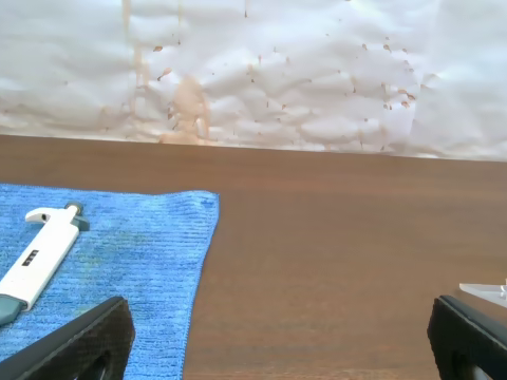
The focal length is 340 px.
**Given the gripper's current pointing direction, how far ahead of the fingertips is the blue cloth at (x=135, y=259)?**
Still 0.198 m.

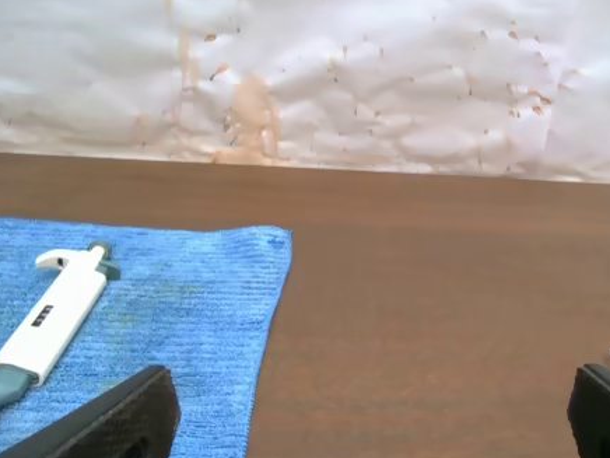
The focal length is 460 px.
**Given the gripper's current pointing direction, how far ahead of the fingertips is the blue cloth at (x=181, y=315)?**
Still 0.199 m.

